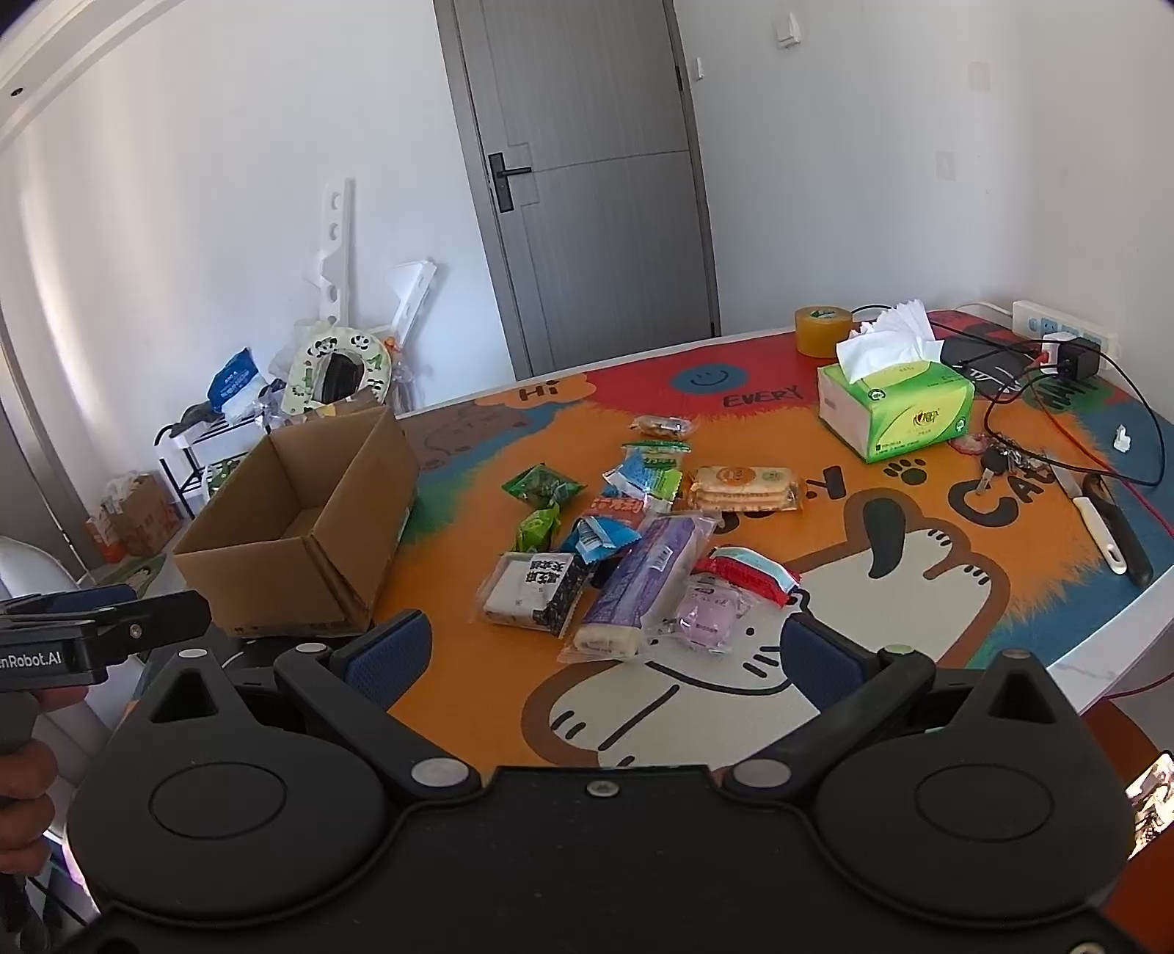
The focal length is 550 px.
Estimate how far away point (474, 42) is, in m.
1.436
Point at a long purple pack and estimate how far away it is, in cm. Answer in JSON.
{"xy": [646, 577], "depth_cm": 33.7}
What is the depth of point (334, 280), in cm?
170.4
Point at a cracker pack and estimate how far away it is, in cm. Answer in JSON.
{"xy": [745, 486], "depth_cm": 41.2}
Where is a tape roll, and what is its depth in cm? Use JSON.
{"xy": [822, 331], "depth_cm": 63.7}
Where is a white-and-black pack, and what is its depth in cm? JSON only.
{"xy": [530, 593], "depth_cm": 34.9}
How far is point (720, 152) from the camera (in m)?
1.600
